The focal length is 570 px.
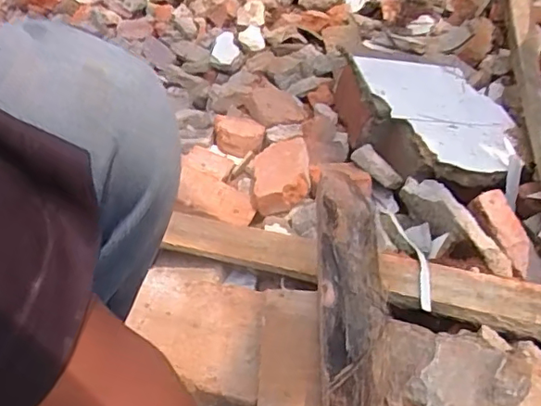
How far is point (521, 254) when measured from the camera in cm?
76.4

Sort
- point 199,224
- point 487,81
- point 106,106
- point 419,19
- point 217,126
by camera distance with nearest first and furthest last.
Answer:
point 106,106 < point 199,224 < point 217,126 < point 487,81 < point 419,19

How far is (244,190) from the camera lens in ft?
2.942

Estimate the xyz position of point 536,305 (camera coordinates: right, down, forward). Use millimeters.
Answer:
(299, 115, 639)

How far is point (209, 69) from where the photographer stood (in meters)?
1.173

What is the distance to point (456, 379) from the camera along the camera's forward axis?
49.2 cm

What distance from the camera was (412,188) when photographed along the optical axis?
0.849 m

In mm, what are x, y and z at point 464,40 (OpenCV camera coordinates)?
(426, -357, 1249)

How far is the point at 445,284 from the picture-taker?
2.193 ft

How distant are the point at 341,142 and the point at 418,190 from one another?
0.644 ft

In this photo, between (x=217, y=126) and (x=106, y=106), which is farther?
(x=217, y=126)

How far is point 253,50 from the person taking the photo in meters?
1.215

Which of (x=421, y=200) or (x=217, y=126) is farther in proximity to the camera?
(x=217, y=126)

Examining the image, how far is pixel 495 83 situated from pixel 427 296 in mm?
652

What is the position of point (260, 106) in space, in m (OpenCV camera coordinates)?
(-0.018, -0.177, 1.041)

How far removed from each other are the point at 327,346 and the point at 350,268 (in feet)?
0.315

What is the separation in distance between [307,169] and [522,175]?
327 mm

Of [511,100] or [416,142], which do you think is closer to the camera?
[416,142]

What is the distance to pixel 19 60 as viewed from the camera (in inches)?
9.05

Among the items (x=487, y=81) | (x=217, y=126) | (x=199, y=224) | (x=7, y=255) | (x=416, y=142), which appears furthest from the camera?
(x=487, y=81)

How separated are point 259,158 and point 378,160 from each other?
0.190 metres

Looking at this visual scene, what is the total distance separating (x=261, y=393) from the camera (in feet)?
1.792

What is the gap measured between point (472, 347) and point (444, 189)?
0.348 m
